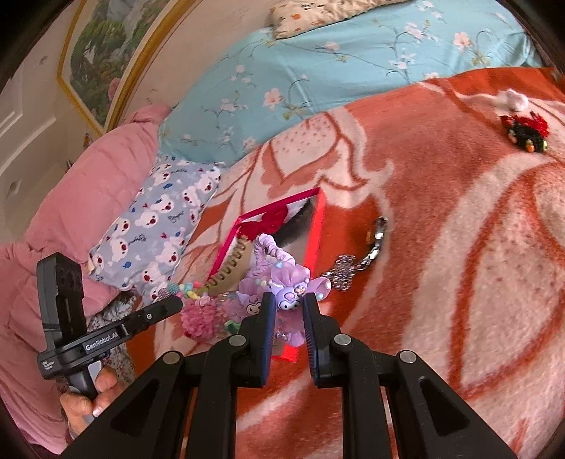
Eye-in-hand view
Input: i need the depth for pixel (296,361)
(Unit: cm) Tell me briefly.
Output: The camera sees pixel (296,361) at a depth of 22.3 centimeters.
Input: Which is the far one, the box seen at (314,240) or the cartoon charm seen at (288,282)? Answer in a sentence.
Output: Comparing the cartoon charm seen at (288,282) and the box seen at (314,240), the more distant object is the box.
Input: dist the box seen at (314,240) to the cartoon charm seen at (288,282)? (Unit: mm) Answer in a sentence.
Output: The segment joining the box seen at (314,240) and the cartoon charm seen at (288,282) has a length of 191 millimeters.
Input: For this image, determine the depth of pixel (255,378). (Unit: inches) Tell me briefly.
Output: The camera is separated from pixel (255,378) by 2.6 inches.
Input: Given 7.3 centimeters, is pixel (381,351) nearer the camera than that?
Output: no
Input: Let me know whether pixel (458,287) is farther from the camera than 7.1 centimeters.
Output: yes
